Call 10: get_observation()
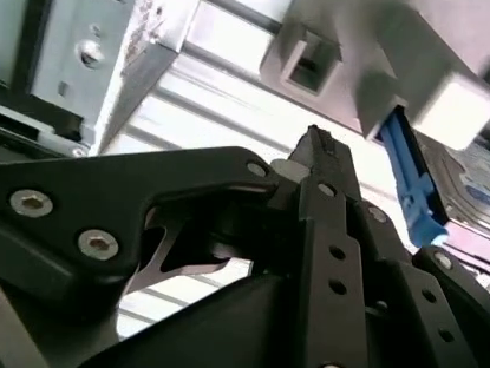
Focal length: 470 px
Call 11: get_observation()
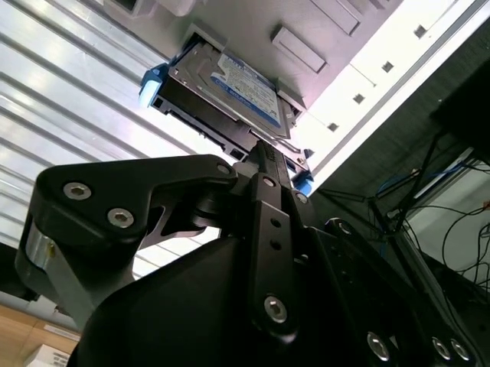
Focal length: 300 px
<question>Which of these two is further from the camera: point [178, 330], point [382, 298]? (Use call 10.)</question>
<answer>Point [382, 298] is further.</answer>
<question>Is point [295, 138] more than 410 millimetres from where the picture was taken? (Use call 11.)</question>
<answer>no</answer>
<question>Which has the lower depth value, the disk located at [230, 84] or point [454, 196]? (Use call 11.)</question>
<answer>Going with the disk located at [230, 84].</answer>
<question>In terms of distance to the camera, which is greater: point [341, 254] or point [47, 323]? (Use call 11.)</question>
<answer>Point [47, 323], it's more distant.</answer>
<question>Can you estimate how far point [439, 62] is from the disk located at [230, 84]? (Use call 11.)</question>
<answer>Just about 227 millimetres.</answer>
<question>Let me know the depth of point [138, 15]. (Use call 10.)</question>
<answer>158 millimetres from the camera.</answer>
